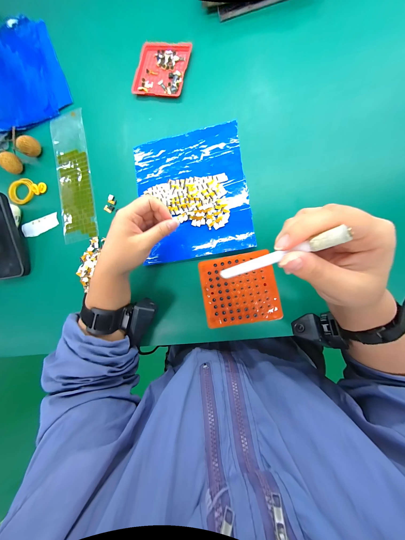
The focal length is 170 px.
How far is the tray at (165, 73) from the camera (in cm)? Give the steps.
Opposite edges: (132, 93), (191, 43)
Real span ≈ 14.6 cm
Span in the image = √((191 − 132)² + (93 − 43)²) = 77 px
Depth = focal length × real span ÷ span in the image = 170 × 14.6 ÷ 77 = 32.2 cm
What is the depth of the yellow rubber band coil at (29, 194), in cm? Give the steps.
Opposite edges: (11, 201), (44, 182)
Real span ≈ 7.8 cm
Span in the image = √((44 − 11)² + (201 − 182)²) = 38 px
Depth = focal length × real span ÷ span in the image = 170 × 7.8 ÷ 38 = 34.9 cm
